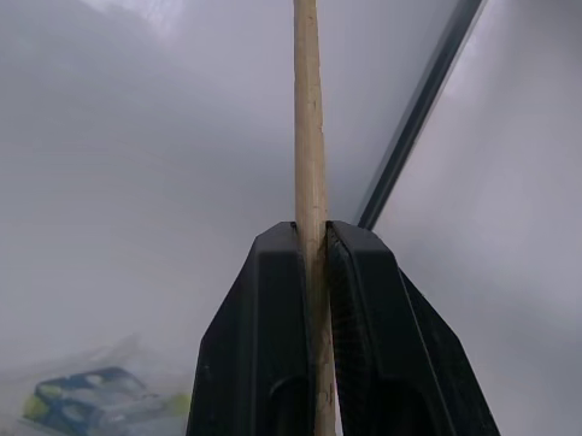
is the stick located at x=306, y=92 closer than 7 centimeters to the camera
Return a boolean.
False
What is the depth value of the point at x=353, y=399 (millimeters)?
70
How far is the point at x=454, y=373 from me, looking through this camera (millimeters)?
65
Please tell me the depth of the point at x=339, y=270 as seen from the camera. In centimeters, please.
7.9
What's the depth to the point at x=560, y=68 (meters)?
0.784
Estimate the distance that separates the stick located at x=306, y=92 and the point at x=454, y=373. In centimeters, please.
6.7
